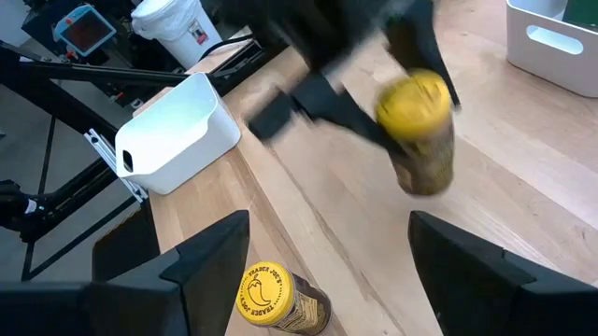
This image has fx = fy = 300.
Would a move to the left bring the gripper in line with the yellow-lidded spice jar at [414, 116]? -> no
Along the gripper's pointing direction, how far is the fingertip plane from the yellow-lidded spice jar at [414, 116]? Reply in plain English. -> Counting only the direction the gripper points, the yellow-lidded spice jar at [414, 116] is ahead of the jaw tips by 97 mm.
